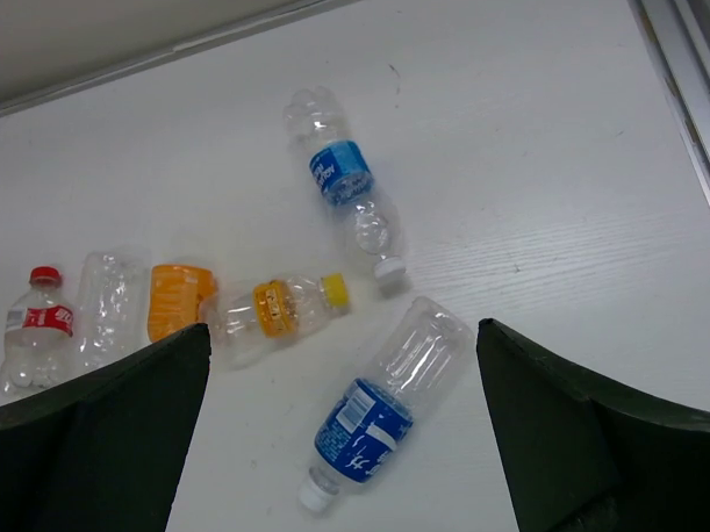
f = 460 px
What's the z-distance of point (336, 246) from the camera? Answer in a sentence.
Point (336, 246) lies at roughly 0.495 meters from the camera.

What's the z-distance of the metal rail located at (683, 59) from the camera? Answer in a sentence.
The metal rail located at (683, 59) lies at roughly 0.460 meters from the camera.

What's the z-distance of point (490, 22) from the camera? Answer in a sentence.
Point (490, 22) lies at roughly 0.527 meters from the camera.

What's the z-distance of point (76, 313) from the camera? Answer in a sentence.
Point (76, 313) lies at roughly 0.555 meters from the camera.

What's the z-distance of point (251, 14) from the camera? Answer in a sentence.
Point (251, 14) lies at roughly 0.638 meters from the camera.

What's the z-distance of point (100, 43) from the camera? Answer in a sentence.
Point (100, 43) lies at roughly 0.657 meters from the camera.

